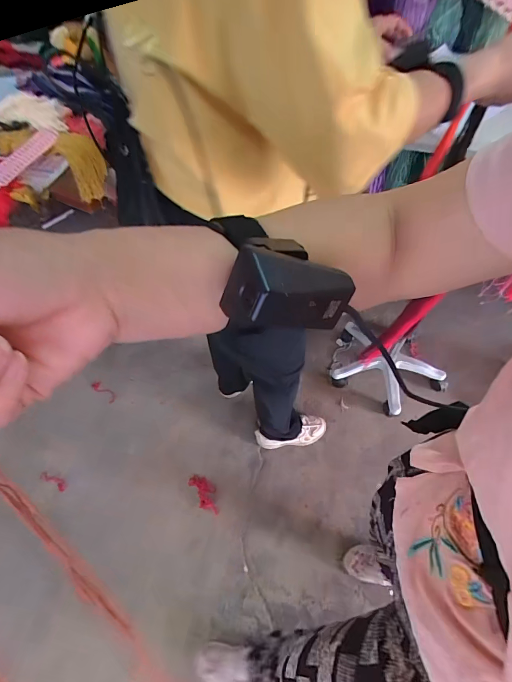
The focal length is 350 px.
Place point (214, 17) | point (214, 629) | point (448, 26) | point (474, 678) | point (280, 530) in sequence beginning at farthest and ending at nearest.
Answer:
point (280, 530), point (214, 629), point (448, 26), point (214, 17), point (474, 678)

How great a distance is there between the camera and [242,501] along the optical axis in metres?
1.077

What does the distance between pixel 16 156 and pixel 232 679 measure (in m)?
1.558

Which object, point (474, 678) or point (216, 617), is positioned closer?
point (474, 678)

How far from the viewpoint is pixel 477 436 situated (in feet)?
0.886

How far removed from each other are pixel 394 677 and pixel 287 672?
0.268 metres

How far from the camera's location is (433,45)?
0.728 metres

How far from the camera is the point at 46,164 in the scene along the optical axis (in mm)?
1112

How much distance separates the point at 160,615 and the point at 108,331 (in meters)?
1.048

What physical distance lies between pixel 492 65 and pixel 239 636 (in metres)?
1.230

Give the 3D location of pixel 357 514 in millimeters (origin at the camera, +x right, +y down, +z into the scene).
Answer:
(318, 545, 1067)

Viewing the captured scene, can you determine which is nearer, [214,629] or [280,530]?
[214,629]

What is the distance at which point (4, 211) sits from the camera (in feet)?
3.391

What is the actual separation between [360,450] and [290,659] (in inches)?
28.88

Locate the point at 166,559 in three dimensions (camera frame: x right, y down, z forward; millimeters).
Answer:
(-252, 618, 963)

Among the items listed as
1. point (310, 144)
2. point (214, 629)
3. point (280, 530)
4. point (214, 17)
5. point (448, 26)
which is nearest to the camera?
point (214, 17)

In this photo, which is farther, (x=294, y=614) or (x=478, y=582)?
(x=294, y=614)

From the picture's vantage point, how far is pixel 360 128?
0.335m

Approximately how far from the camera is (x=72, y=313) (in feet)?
0.485

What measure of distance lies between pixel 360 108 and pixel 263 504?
1.047 metres

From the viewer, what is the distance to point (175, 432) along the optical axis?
113.8cm

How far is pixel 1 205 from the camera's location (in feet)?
3.348

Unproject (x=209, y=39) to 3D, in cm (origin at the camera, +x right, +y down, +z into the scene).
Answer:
(-4.1, -26.8, 32.0)
